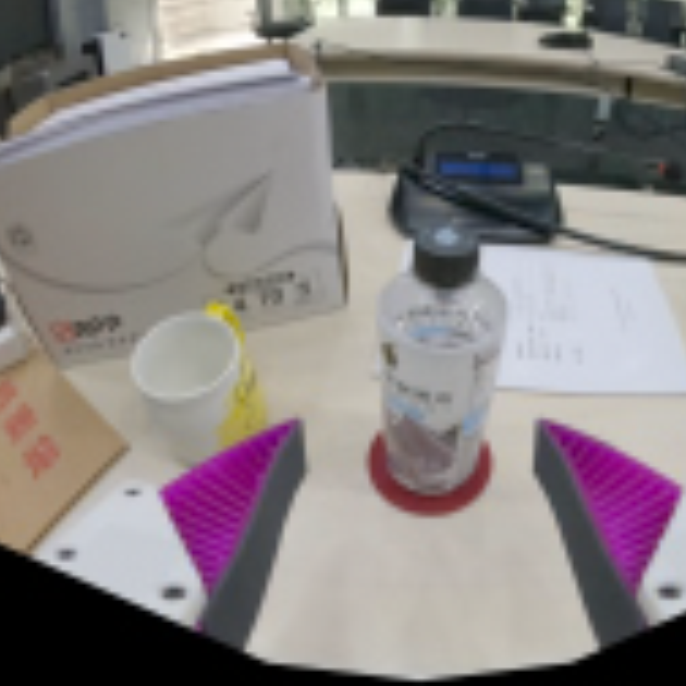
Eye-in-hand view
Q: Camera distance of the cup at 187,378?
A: 37.3 cm
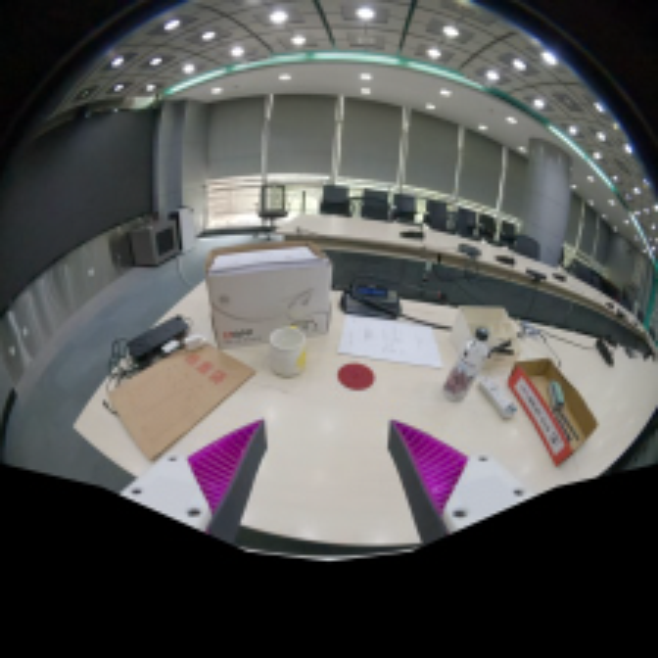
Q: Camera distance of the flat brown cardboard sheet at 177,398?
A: 49.0 cm
